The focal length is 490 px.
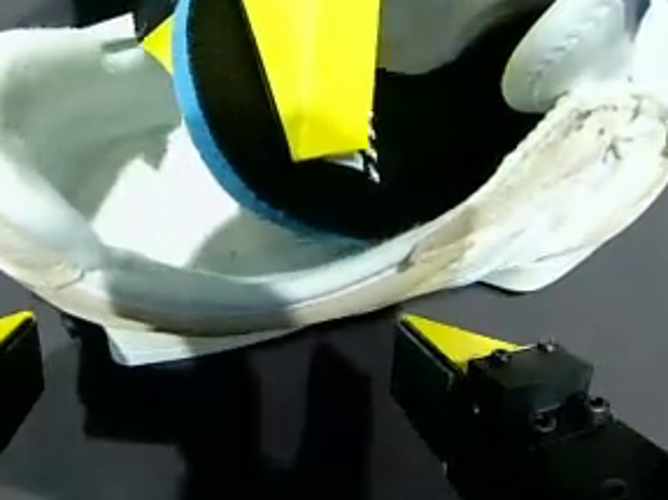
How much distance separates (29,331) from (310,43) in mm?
84

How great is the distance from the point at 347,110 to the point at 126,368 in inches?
5.11

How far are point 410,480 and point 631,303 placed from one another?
4.95 inches

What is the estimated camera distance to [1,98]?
0.065 m

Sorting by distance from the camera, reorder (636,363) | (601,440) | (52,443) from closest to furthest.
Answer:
1. (601,440)
2. (52,443)
3. (636,363)

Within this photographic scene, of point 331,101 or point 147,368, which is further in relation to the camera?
point 147,368

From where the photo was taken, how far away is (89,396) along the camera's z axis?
0.158 meters

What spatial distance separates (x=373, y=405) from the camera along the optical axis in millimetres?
176

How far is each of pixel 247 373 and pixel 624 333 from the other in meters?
0.167

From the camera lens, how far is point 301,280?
96 millimetres

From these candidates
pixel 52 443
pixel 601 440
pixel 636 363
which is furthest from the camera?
pixel 636 363

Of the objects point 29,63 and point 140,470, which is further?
point 140,470

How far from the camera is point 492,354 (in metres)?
0.091

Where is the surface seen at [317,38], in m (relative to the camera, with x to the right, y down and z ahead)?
(-0.002, -0.033, 0.072)

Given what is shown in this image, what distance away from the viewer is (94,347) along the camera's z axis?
0.161 metres

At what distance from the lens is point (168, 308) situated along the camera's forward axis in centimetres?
8.6

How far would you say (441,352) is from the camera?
3.90 inches

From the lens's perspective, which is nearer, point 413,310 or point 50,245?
point 50,245

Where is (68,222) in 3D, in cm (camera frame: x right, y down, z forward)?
(-4.4, -0.3, 7.3)

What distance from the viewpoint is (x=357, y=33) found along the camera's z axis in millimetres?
77

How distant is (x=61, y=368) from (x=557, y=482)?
0.533 feet

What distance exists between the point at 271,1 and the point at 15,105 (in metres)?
0.049

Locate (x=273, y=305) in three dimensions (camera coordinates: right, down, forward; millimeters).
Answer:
(-11, 11, 94)
